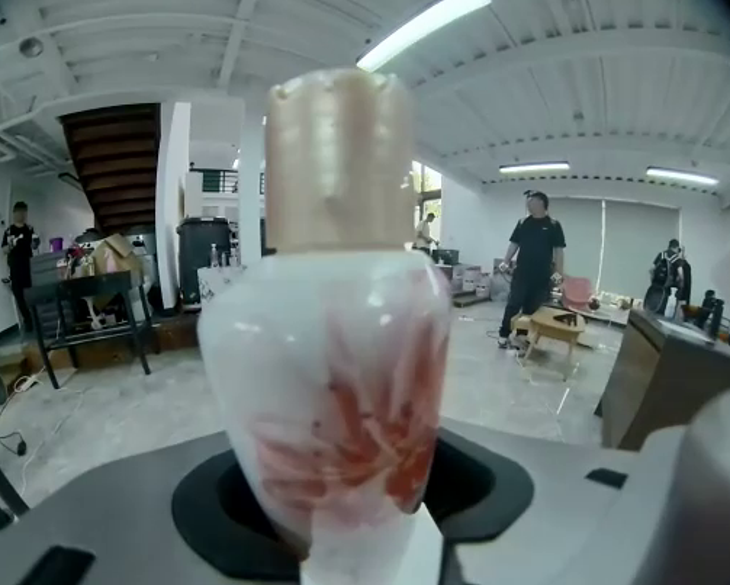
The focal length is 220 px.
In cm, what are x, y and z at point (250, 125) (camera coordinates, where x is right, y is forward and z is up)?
(-118.4, 190.0, 181.3)

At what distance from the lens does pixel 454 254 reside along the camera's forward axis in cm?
537.8

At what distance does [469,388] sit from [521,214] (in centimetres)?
508.6

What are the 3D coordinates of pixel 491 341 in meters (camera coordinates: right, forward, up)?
(1.476, 2.319, -0.548)

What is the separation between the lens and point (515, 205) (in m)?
4.656

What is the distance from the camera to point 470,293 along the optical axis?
4.921m

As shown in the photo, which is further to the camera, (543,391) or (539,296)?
(539,296)

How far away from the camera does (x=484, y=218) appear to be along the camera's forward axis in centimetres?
525.5

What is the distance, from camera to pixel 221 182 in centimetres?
618.7

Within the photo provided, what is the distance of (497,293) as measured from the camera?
4.744 meters

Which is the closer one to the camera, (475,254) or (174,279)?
(174,279)

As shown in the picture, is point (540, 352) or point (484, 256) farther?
point (484, 256)

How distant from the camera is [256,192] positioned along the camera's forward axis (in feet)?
6.775

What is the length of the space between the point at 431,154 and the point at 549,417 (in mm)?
4294

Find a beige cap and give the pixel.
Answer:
(335, 169)

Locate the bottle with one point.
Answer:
(335,370)

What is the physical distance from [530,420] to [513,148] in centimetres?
405.6

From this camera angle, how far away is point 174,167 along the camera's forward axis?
6.567 ft

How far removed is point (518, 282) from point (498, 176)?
387.8 cm
